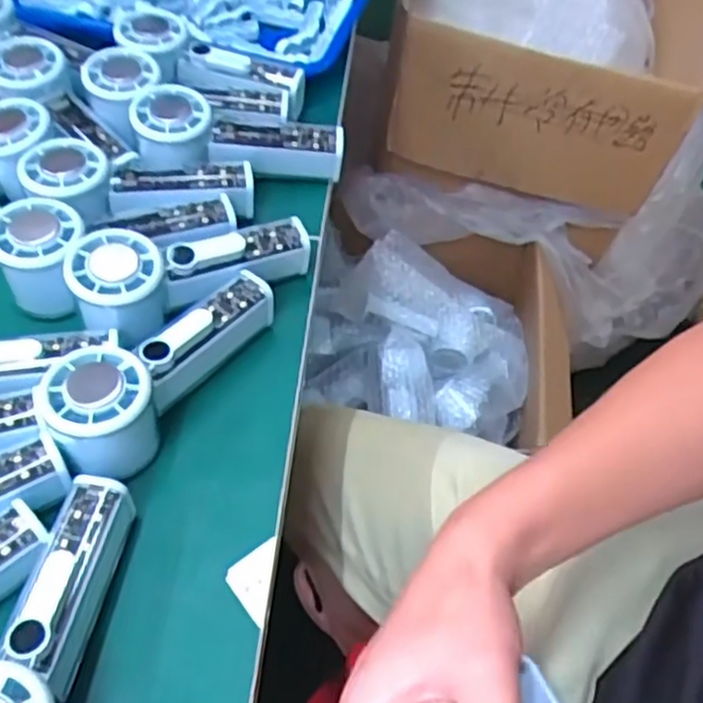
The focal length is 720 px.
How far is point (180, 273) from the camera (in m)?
0.433
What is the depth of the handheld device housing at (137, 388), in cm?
42.3
